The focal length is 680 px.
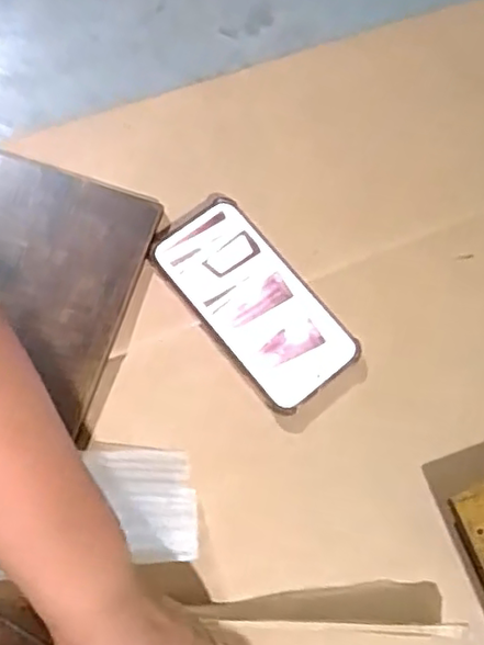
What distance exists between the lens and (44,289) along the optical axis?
48.3 centimetres

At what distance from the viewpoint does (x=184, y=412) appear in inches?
19.10

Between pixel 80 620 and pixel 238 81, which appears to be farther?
pixel 238 81

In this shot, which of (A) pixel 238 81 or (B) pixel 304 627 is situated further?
(A) pixel 238 81

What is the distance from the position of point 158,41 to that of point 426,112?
23.7 cm

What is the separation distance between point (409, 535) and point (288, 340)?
157 millimetres

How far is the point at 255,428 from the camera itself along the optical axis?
483 millimetres

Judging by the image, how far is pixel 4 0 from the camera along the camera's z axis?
0.598 metres

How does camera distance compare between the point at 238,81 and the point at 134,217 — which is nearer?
the point at 134,217

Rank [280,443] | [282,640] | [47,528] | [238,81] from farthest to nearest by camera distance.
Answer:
[238,81]
[280,443]
[282,640]
[47,528]

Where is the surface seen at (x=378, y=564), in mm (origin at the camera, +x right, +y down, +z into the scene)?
(91, 162, 461)

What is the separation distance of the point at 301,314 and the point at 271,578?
0.181 m

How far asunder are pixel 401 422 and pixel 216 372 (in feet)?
0.455

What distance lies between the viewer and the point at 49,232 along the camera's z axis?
499 millimetres

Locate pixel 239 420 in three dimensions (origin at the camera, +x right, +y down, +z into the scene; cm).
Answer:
(-0.1, 6.9, 48.4)

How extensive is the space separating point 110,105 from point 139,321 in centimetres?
19.4

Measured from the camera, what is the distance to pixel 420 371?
0.506m

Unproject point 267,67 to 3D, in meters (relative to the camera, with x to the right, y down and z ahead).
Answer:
(0.022, -0.218, 0.574)

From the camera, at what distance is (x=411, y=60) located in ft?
1.907

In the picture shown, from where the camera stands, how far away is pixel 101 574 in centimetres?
30.1

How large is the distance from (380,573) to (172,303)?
0.234 metres

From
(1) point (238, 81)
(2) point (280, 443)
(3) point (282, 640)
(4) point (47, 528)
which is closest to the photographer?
(4) point (47, 528)

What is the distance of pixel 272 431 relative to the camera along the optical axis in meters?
0.482
